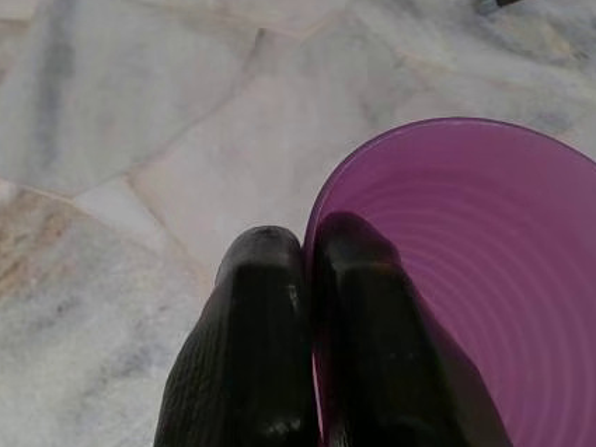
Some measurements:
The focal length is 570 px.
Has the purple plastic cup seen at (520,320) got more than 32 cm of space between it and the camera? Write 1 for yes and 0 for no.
0
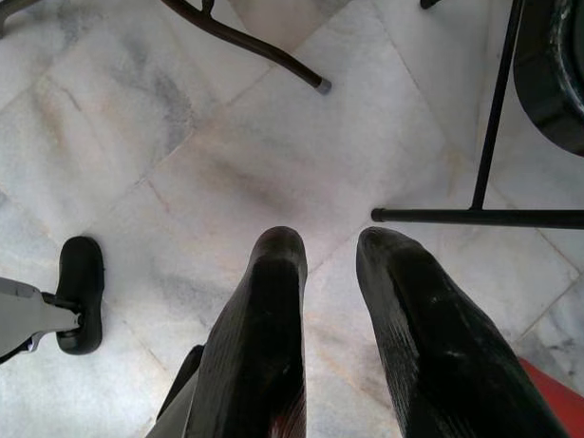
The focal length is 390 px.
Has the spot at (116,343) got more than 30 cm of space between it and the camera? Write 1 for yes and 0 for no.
1
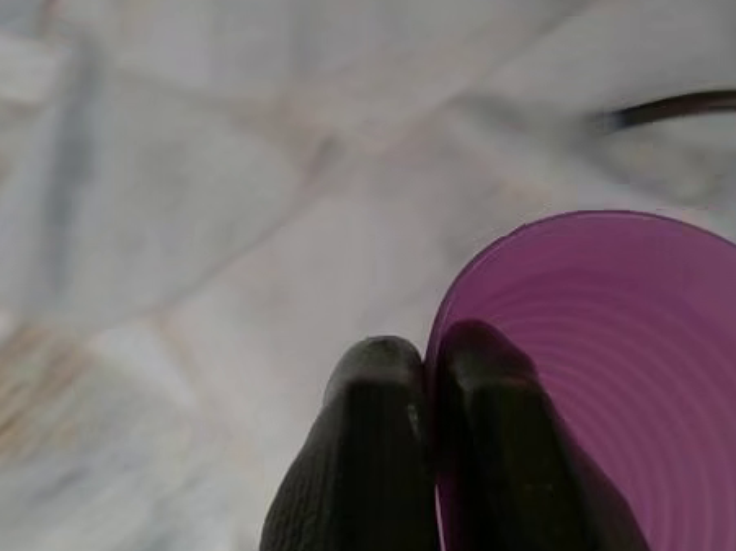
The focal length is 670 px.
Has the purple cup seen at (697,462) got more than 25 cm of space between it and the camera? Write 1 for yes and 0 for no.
0
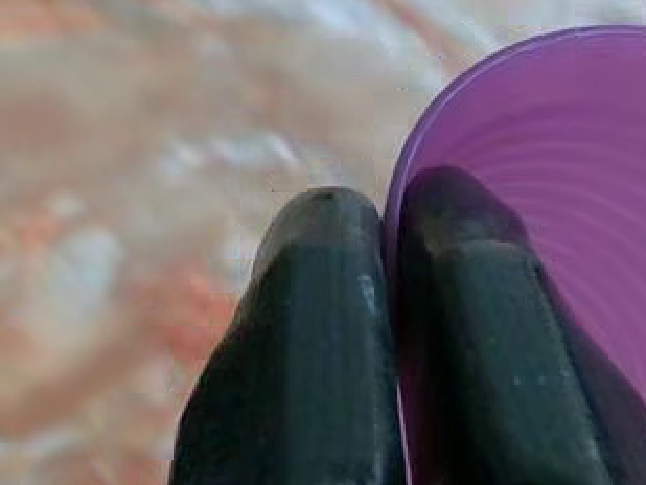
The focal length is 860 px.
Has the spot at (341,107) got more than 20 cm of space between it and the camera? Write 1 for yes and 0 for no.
1
